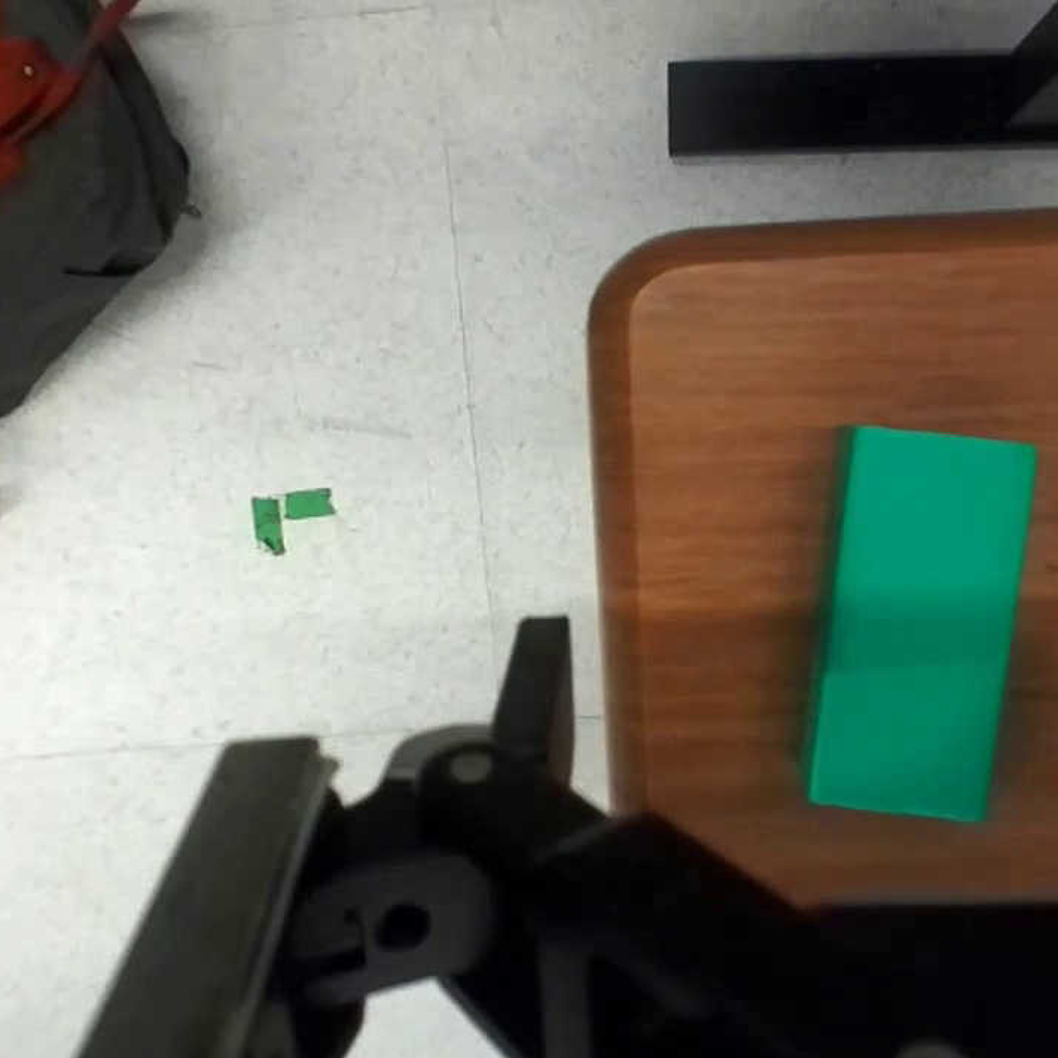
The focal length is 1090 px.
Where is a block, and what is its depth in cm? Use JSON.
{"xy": [923, 625], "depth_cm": 16.7}
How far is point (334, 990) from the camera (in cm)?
11.2
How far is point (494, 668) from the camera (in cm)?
96.8
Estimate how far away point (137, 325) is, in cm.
94.7
